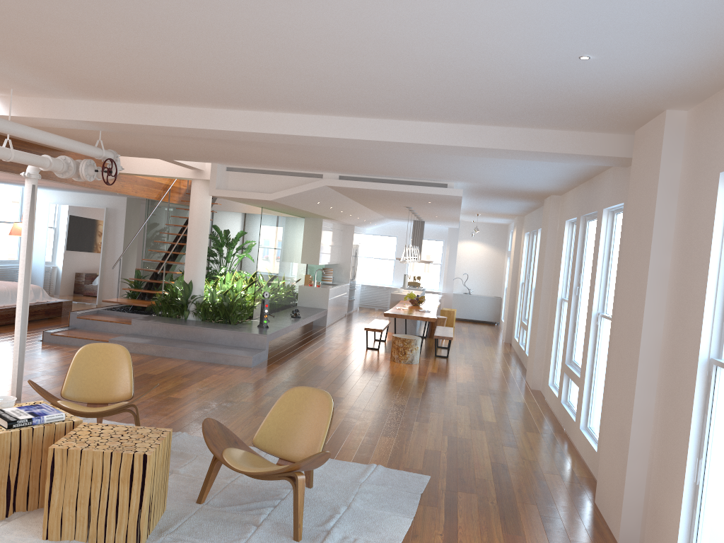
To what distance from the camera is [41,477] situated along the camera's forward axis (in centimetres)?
376

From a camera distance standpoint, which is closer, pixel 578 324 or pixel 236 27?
pixel 236 27

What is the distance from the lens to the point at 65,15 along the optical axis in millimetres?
3205

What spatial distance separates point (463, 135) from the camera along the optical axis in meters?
4.96

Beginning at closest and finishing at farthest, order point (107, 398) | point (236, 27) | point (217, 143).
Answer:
point (236, 27)
point (107, 398)
point (217, 143)

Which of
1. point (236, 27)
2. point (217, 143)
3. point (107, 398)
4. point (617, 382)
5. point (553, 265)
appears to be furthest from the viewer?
point (553, 265)

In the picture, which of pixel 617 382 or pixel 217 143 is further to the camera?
pixel 217 143

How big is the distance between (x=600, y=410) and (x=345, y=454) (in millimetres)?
2336

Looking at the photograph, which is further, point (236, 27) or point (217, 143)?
point (217, 143)

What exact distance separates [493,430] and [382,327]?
15.5 feet

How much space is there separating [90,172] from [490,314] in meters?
12.6

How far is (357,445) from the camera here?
5.58 m

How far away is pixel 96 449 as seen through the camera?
3.45 m

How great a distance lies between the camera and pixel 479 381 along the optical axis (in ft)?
29.4

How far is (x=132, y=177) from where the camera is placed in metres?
10.7

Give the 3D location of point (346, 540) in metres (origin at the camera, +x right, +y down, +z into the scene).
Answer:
(-0.09, 1.61, 3.74)

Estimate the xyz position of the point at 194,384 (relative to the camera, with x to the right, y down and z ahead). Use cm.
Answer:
(-193, 131, 721)

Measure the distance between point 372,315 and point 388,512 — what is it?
12.1 m

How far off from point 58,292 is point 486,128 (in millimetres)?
11543

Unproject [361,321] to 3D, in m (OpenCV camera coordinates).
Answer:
(-0.01, 1.18, 14.83)

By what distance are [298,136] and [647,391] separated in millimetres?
3238

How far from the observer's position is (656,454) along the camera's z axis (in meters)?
3.88

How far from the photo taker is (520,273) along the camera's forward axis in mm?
12769
